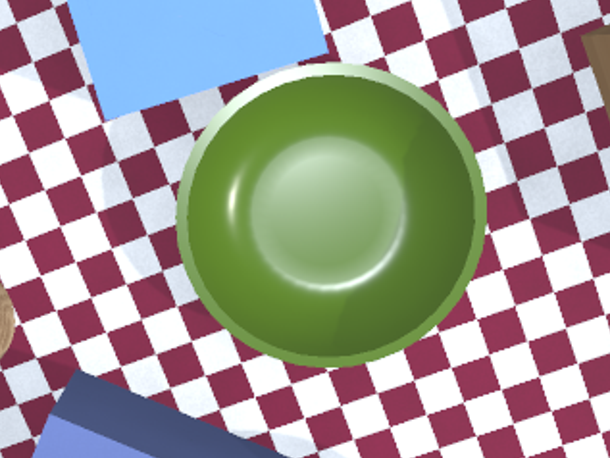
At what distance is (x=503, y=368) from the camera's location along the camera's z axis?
0.893ft

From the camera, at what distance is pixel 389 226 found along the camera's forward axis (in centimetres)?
25.9

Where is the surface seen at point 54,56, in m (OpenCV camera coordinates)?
(-0.068, -0.047, 0.251)

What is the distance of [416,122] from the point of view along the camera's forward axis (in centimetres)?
24.6

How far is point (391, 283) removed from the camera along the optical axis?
260 mm

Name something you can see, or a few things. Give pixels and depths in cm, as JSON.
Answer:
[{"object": "bowl", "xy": [331, 214], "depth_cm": 25.8}]

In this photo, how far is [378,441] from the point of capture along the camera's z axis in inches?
10.81

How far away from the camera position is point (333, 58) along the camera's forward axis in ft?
0.834

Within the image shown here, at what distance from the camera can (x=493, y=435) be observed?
276mm

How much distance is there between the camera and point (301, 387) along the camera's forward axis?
0.271 metres

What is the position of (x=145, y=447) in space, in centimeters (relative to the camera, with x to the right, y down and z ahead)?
(-4.1, 5.7, 23.8)
